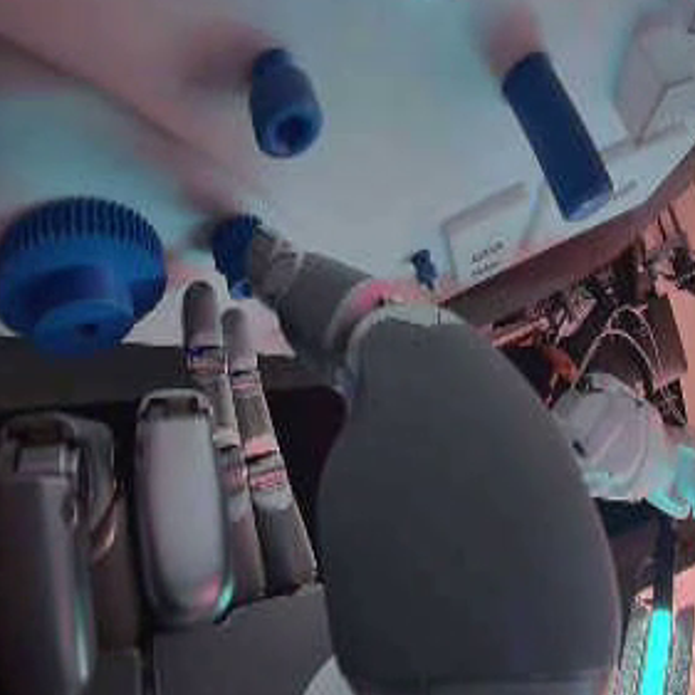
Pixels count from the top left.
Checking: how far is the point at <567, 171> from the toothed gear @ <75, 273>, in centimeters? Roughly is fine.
That's roughly 14 cm.

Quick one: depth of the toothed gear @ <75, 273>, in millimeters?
81 mm, roughly.

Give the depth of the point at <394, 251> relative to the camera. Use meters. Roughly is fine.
0.19 m.

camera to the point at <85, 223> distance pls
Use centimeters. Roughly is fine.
Roughly 8 cm from the viewpoint.

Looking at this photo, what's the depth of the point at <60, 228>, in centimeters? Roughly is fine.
Looks like 7 cm.

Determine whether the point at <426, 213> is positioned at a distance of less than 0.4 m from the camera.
Yep

